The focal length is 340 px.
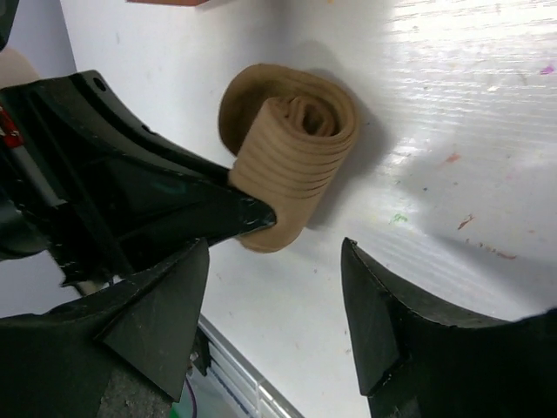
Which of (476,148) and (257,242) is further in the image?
(257,242)

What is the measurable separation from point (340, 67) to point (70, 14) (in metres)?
0.522

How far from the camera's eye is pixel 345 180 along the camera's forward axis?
18.6cm

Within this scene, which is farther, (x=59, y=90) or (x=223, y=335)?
(x=223, y=335)

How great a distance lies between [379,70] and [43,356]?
0.501 ft

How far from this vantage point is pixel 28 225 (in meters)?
0.162

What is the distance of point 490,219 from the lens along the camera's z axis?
0.134m

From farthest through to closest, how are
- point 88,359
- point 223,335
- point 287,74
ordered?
point 223,335 → point 287,74 → point 88,359

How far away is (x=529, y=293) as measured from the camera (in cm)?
13.0

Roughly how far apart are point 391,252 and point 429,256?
0.069ft

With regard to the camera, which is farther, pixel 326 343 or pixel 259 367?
pixel 259 367

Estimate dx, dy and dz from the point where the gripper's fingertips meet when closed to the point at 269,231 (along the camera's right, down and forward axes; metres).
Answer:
(-0.004, -0.005, 0.042)

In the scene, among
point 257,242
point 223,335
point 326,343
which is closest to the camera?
point 257,242

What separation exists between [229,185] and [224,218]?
0.058 feet

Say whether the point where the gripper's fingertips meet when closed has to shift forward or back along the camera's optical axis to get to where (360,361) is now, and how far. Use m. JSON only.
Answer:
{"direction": "back", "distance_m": 0.044}

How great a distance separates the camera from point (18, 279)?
0.610 metres

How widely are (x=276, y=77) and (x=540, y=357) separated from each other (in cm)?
15.8

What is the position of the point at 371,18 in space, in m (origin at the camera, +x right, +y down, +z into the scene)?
(0.037, -0.082, 0.148)

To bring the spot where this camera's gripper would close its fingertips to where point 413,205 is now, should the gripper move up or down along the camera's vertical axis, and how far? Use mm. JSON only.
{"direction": "up", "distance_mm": 19}

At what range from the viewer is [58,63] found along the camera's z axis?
56.0cm

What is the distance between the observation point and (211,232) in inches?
7.23

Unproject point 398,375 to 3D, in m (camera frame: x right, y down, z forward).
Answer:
(0.023, 0.035, 0.070)

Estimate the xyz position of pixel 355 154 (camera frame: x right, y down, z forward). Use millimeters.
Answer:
(36, -27, 175)

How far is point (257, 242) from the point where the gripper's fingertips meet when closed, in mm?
48

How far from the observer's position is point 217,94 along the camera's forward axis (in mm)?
257

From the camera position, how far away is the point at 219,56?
0.791 ft

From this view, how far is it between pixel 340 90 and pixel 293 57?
0.043 meters
